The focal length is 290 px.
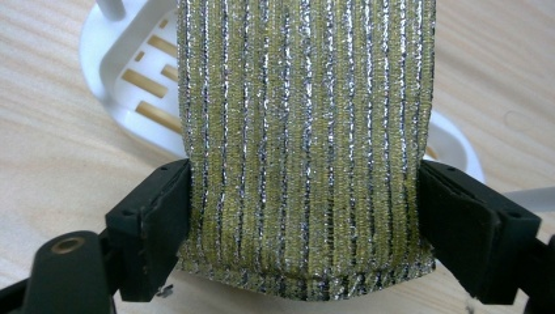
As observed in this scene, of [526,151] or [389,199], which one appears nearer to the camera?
[389,199]

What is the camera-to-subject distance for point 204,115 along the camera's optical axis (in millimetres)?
82

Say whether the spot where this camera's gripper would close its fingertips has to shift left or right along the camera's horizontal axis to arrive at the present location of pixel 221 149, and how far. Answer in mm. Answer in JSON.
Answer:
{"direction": "left", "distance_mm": 25}

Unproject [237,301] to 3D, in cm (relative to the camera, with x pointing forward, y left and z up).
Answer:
(11.4, 1.6, -5.8)

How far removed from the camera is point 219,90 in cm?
8.0

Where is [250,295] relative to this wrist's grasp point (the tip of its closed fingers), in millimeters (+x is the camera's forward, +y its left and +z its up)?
(3, 20, -50)

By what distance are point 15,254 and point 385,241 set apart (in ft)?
0.417

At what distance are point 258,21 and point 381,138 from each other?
0.047m

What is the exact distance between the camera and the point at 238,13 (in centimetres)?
7.7

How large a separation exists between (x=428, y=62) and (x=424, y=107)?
0.013 meters

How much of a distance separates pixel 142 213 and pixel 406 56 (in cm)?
7.9

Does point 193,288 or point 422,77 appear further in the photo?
point 193,288

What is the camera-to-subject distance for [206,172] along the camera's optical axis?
0.084 m

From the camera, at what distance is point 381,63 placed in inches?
3.10

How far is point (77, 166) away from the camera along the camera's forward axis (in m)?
0.112

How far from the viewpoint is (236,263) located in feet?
0.265

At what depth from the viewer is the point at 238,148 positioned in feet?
0.266

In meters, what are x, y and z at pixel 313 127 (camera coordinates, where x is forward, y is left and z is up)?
(0.077, -0.010, 0.008)

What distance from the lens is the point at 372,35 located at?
0.078 metres

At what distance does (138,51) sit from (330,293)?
4.28 inches

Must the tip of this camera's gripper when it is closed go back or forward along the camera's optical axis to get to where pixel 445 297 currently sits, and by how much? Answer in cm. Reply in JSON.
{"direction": "forward", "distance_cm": 2.1}

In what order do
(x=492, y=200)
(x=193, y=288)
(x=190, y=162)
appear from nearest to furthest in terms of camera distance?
(x=492, y=200), (x=190, y=162), (x=193, y=288)

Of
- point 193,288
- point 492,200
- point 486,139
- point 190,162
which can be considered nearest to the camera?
point 492,200

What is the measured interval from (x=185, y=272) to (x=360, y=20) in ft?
0.353

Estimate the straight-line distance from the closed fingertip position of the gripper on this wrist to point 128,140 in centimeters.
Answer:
7.2

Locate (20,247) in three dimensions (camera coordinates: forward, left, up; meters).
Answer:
(0.102, 0.093, -0.033)

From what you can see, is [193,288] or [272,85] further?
[193,288]
